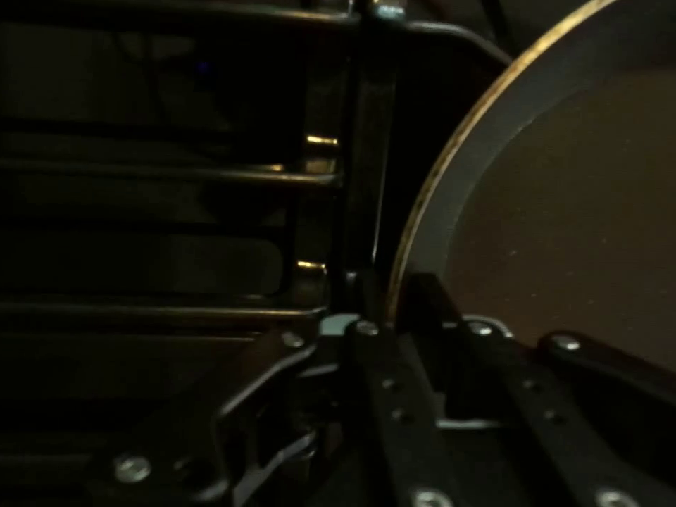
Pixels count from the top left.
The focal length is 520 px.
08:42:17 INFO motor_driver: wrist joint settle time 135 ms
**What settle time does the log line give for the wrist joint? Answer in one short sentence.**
The wrist joint settle time is 135 ms.

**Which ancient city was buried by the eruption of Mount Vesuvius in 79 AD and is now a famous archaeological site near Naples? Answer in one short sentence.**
The city was Pompeii.

**Need depth of the pan located at (605,211) from the camera. I need it in millimetres.**
187 mm

**Roughly how far is the pan located at (605,211) from the grates located at (365,161) in the actual scene in millimetres?**
85 mm

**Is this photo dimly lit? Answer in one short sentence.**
Yes, the photo is dimly lit.

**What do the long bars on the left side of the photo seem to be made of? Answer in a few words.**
Dark, shiny metal

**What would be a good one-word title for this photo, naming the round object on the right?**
Pan

**How far into the scene is the grates located at (365,161), counting from the camera in millimetres?**
195 mm

